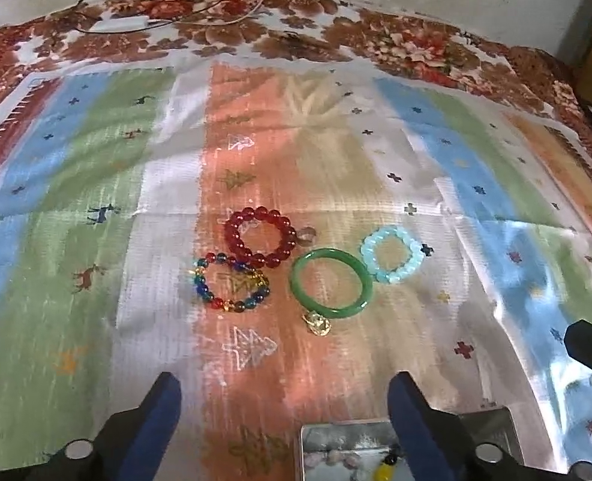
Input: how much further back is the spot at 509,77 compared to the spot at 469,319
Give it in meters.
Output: Roughly 0.553 m.
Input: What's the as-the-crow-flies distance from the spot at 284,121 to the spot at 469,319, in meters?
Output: Roughly 0.357 m.
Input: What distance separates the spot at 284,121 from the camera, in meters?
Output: Roughly 0.509 m.
